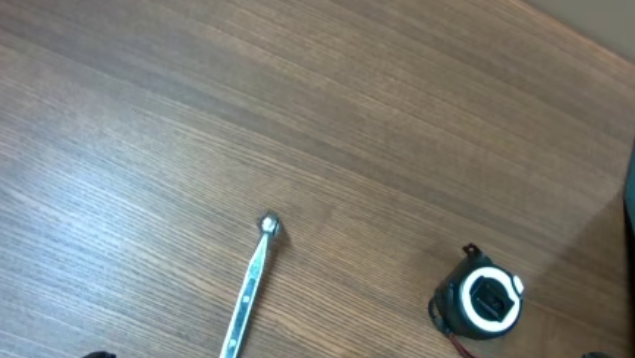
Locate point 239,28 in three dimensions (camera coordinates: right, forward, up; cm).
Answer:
(-6.2, 39.6, 12.1)

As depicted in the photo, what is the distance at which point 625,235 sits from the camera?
395mm

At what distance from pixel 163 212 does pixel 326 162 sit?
4.86 inches

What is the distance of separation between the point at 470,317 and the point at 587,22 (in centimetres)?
33.0

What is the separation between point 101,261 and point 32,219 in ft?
0.172

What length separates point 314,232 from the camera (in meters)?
0.350

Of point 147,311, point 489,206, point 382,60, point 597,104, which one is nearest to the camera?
point 147,311

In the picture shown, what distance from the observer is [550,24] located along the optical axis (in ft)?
1.507

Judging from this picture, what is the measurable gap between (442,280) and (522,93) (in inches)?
7.67

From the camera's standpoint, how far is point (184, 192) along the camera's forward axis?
0.343m

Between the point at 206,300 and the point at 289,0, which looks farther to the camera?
the point at 289,0

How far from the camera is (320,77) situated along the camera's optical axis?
0.394m

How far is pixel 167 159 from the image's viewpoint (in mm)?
350

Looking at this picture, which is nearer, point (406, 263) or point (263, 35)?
point (406, 263)

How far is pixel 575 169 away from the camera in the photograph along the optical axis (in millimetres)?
409

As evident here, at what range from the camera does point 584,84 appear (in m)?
0.442

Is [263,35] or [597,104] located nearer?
[263,35]

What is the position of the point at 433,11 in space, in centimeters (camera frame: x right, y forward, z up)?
(10.6, 43.7, 15.3)

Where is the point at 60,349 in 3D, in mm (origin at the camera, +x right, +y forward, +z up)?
(-158, 298, -106)

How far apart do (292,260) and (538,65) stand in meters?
0.297

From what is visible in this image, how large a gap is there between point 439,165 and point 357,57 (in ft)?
0.373

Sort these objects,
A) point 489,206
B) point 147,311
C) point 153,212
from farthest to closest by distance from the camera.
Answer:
point 489,206 → point 153,212 → point 147,311

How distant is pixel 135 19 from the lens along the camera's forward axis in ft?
1.257
